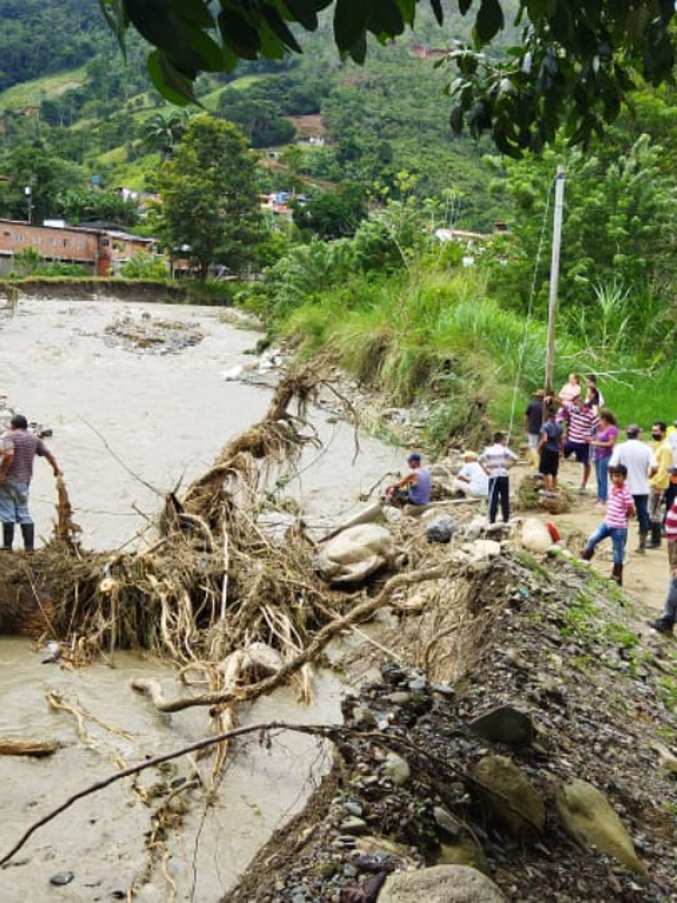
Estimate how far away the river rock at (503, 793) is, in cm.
362.7
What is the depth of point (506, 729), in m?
4.117
